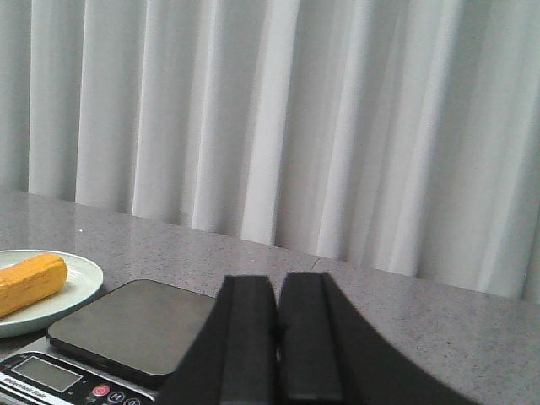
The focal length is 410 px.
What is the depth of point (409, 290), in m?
0.65
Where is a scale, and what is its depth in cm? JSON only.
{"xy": [110, 353], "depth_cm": 34.6}
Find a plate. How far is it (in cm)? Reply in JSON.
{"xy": [85, 274], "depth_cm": 52.3}
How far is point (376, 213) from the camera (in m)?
0.73
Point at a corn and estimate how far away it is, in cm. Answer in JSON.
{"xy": [30, 280], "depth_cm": 44.8}
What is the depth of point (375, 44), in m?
0.69
